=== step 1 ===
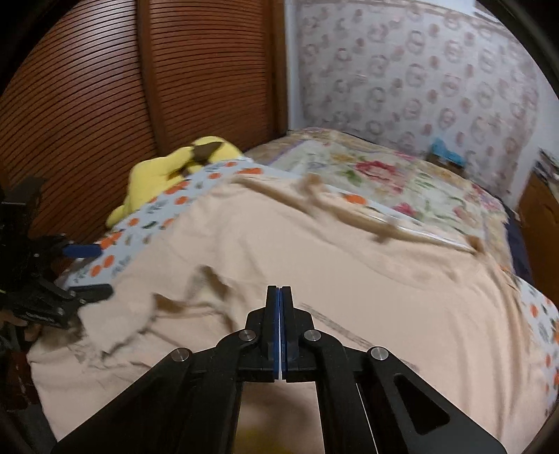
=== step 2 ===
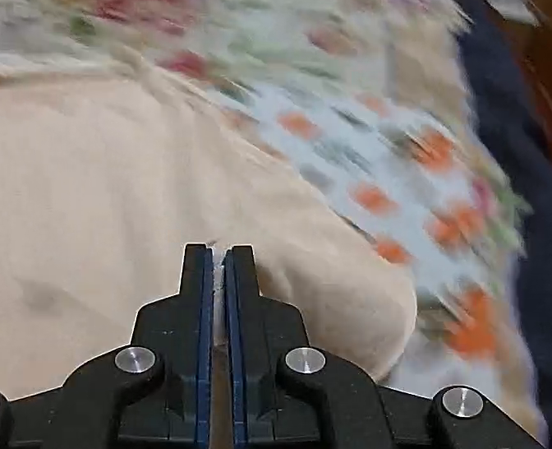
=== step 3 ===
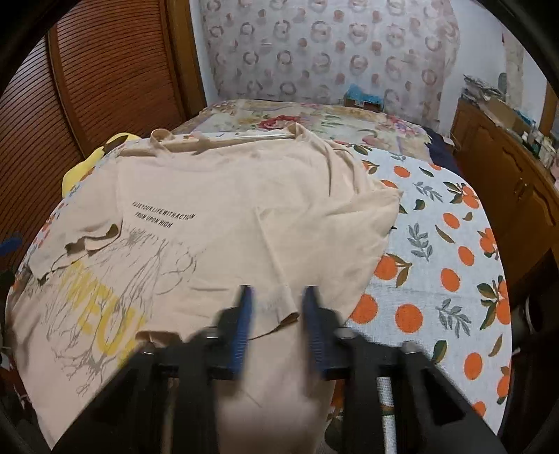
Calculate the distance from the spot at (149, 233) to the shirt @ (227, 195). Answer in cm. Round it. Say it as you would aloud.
Eight centimetres.

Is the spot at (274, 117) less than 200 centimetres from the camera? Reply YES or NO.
YES.

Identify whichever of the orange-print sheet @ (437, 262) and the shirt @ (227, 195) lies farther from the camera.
The shirt.

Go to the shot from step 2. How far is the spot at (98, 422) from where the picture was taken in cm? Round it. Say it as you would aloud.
Seven centimetres.

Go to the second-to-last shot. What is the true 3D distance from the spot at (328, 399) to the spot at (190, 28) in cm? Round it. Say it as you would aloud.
One hundred three centimetres.

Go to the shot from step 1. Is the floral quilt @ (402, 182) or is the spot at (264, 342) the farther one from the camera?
The floral quilt @ (402, 182).

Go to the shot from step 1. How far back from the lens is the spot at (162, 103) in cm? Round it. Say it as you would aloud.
Sixty-two centimetres.

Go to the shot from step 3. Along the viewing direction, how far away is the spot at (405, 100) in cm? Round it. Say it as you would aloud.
One hundred thirty-one centimetres.

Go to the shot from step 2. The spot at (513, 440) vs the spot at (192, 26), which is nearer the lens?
The spot at (513, 440).

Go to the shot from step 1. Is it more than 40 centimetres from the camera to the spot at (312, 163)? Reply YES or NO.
YES.

